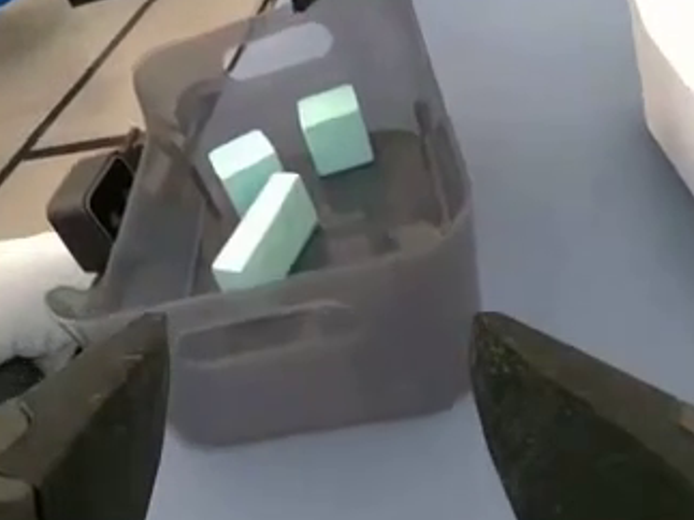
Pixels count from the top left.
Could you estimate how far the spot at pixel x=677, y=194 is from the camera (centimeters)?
The spot at pixel x=677, y=194 sits about 28.7 cm away.

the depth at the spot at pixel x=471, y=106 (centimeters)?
37.1 cm or so.

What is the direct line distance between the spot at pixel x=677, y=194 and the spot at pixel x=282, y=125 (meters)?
About 0.189 m apart.

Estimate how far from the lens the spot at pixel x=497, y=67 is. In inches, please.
It's 15.4 in away.

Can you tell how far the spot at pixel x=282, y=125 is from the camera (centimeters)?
37.1 cm or so.

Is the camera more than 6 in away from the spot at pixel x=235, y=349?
Yes.

